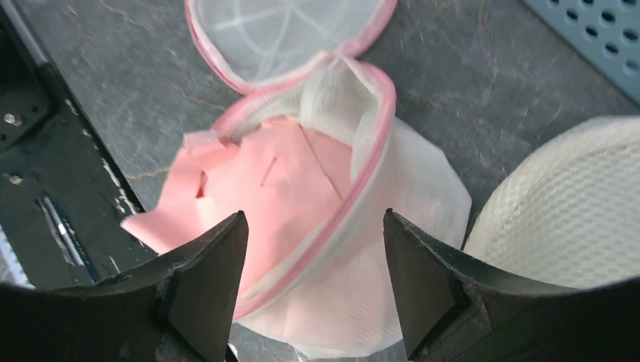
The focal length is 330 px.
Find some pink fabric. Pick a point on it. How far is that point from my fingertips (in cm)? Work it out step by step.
Where the fingertips would meet: pixel (314, 218), depth ~ 15.0 cm
Pink fabric: pixel (276, 177), depth ~ 18.9 cm
Forward = object depth - fingertip depth = 18.9 - 15.0 = 3.9 cm
Right of the fingertips ~ -2.3 cm
Down from the fingertips ~ -1.9 cm
Straight-line distance = sqrt(forward**2 + right**2 + down**2) = sqrt(3.9**2 + (-2.3)**2 + (-1.9)**2) = 4.9 cm
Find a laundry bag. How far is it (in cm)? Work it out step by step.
Position in the image: (309, 158)
Opposite edges: (192, 133), (468, 211)
Size in pixels = sqrt((468 - 192)**2 + (211 - 133)**2) = 287 px
Real size ~ 16.8 cm
Distance from the camera = focal length * real size / size in pixels = 330 * 16.8 / 287 = 19.3 cm
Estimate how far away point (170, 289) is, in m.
0.072
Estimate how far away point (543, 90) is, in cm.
21.5
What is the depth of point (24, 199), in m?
0.284
